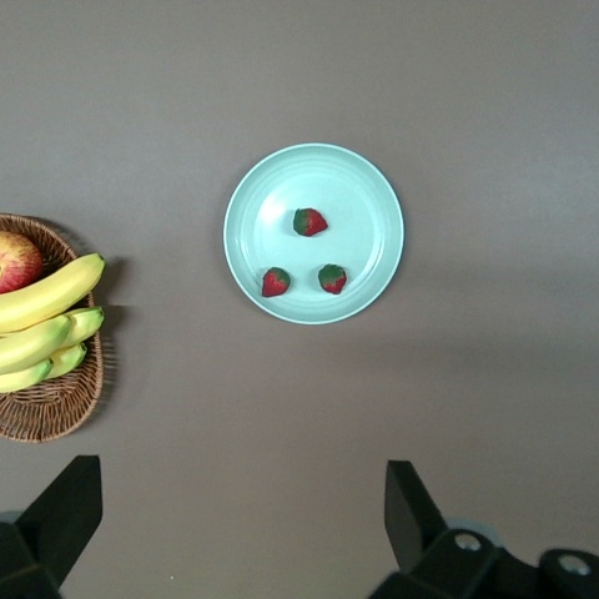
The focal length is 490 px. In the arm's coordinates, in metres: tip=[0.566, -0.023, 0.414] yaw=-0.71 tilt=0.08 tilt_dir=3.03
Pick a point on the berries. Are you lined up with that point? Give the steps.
Berries: pixel (273, 282)
Spot straight below the gripper: (289, 312)
Gap right in the image ~ -0.016 m
Gap up in the image ~ 0.036 m
Image right, in the arm's axes = (cos(yaw), sin(yaw)) = (cos(-0.71), sin(-0.71)) = (0.758, -0.652)
Image up, in the arm's axes = (-sin(yaw), cos(yaw)) = (0.652, 0.758)
Move = gap right * image right + gap up * image up = -0.016 * (0.758, -0.652) + 0.036 * (0.652, 0.758) = (0.011, 0.038) m
Goal = tip + move = (0.566, -0.023) + (0.011, 0.038) = (0.577, 0.015) m
Distance to move = sqrt(0.011**2 + 0.038**2) = 0.040 m
Lined up (within 0.02 m)? 0.040 >= 0.02, so no
